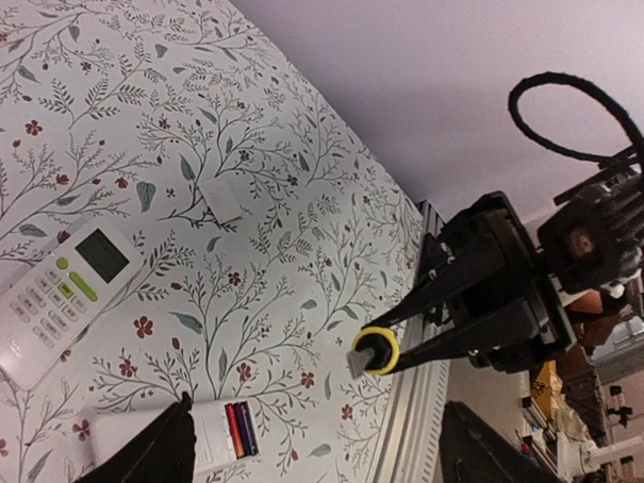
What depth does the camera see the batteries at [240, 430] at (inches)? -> 10.0
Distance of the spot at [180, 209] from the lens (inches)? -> 12.7
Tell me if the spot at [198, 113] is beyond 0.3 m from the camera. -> yes
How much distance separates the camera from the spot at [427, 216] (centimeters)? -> 75.0
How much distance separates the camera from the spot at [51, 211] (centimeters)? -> 22.9
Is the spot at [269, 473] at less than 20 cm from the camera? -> no
